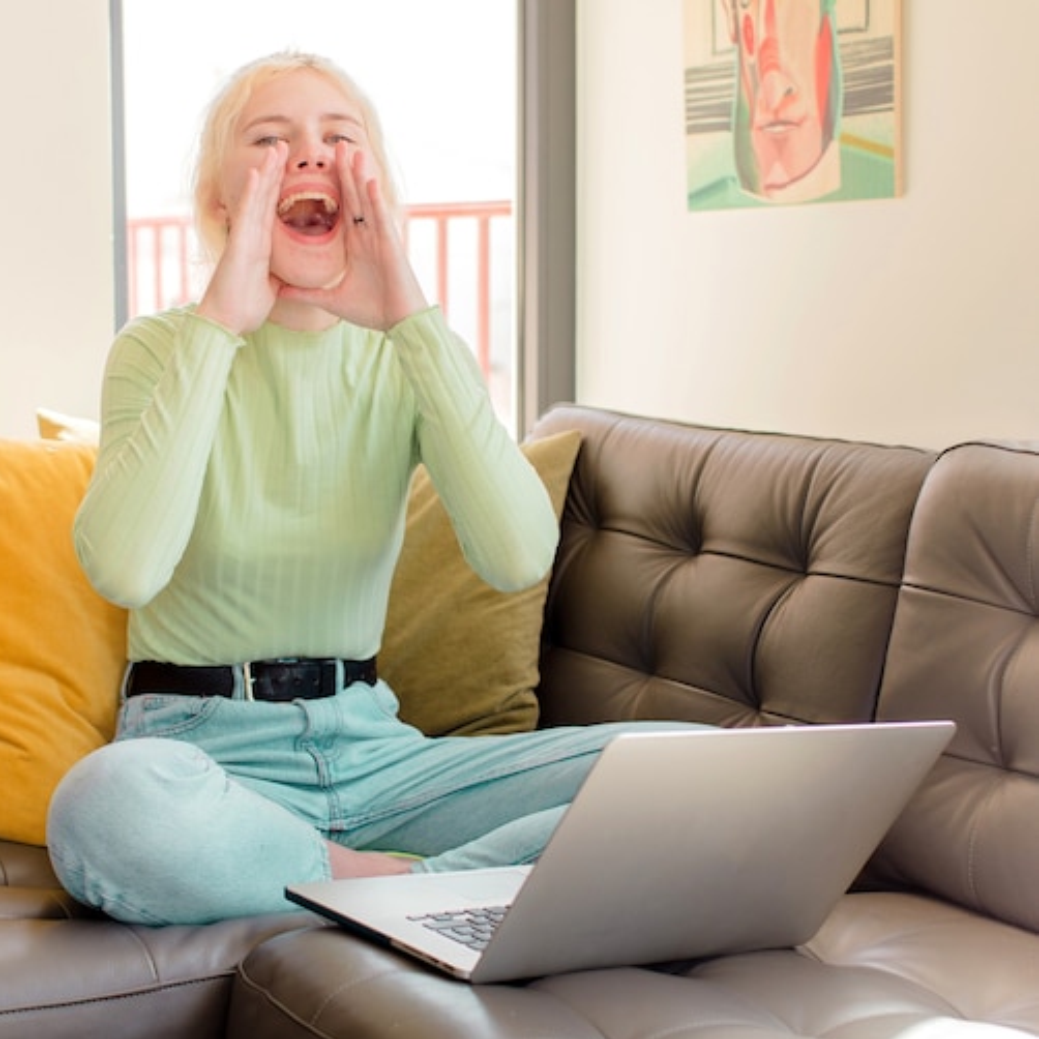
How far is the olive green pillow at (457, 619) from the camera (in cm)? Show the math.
Edges: (525, 443), (479, 734)
Real size ≈ 36.2 cm
Apparent size = sqrt((525 - 479)^2 + (734 - 443)^2) = 295 px
Focal length ≈ 1830 px
Depth = focal length * real size / apparent size = 1830 * 36.2 / 295 = 224.6 cm
